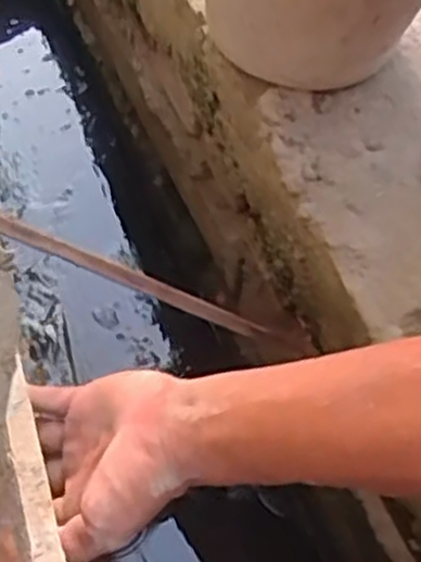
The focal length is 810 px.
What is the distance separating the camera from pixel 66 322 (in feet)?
3.071

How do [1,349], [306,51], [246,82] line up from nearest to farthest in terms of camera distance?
[1,349]
[306,51]
[246,82]

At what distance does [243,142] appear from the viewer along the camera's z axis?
67.9 centimetres

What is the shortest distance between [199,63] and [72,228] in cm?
34.9

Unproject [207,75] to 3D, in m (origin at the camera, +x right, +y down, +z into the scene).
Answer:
(-0.002, -0.183, 0.711)

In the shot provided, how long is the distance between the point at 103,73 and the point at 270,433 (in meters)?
0.748

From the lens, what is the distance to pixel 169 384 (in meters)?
0.445

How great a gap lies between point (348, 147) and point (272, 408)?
0.929 feet

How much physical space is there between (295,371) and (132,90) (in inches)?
23.93

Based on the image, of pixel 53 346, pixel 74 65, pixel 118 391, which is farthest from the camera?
pixel 74 65

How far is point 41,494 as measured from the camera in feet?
1.413

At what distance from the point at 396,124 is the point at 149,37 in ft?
1.055

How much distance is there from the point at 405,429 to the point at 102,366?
577 mm

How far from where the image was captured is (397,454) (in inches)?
15.04

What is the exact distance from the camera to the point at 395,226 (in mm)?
598

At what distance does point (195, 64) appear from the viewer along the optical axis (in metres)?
0.727

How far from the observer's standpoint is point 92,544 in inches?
17.27

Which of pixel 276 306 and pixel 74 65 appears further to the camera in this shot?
pixel 74 65

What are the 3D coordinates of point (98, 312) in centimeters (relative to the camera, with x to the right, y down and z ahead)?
(-12.9, 3.5, 93.7)

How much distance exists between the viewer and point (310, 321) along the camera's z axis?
661 millimetres

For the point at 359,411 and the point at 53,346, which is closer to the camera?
the point at 359,411

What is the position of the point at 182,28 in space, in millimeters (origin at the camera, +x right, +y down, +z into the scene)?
(-25, -232, 730)

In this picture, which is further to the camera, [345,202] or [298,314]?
[298,314]
